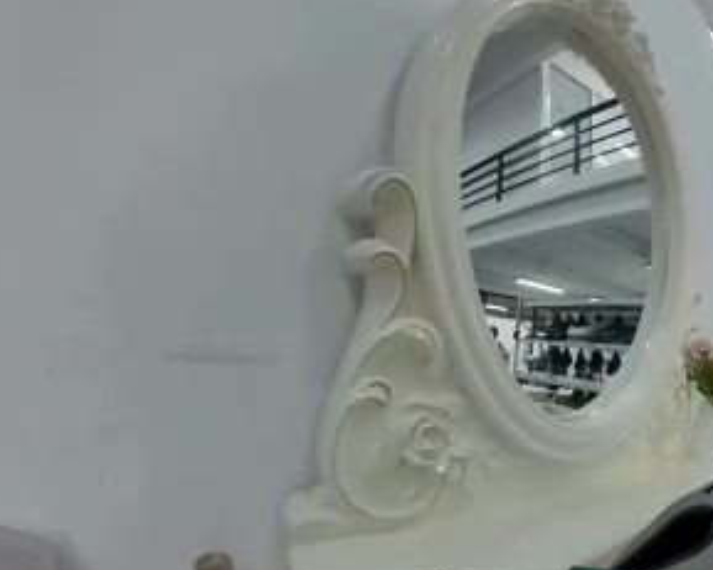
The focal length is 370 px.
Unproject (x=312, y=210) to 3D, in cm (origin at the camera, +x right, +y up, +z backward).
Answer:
(-4.0, 6.7, -35.2)

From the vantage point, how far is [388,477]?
299 millimetres

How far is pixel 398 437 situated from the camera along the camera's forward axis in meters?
0.299

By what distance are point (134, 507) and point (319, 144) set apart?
0.355 m

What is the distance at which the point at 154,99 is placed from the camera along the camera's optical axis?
1.046ft

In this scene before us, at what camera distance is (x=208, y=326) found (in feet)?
1.028

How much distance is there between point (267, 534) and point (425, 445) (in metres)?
0.170

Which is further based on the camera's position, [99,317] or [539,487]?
[539,487]

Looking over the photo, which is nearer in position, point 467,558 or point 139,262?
point 467,558

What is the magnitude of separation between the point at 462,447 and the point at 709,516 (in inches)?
9.15

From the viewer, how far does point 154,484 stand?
27.7 centimetres

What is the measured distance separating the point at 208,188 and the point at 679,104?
0.837 m

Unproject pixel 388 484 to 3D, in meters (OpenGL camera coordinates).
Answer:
(0.023, -0.176, -0.299)

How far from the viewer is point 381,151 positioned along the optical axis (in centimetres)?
37.8

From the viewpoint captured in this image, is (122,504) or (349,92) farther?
(349,92)

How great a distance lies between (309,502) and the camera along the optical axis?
29.0 cm

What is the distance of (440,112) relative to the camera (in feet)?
1.134
